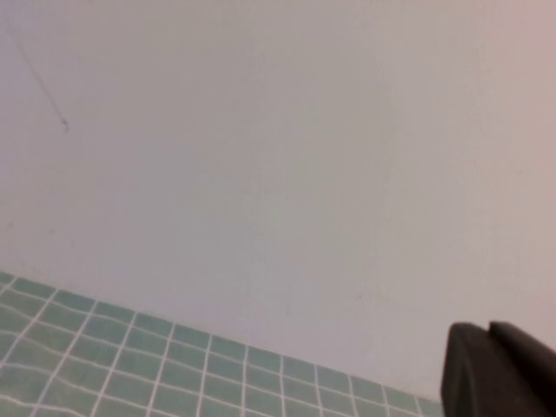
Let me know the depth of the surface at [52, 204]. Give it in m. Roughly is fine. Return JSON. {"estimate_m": 0.59}
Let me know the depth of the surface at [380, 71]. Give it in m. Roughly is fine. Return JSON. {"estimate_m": 0.54}
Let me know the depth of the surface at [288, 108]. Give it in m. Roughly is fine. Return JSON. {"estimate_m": 0.55}
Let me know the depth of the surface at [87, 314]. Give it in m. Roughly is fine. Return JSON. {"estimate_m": 0.59}
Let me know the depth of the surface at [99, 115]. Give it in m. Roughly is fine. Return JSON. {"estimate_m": 0.56}
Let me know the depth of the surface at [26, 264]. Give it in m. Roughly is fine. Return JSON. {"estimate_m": 0.61}
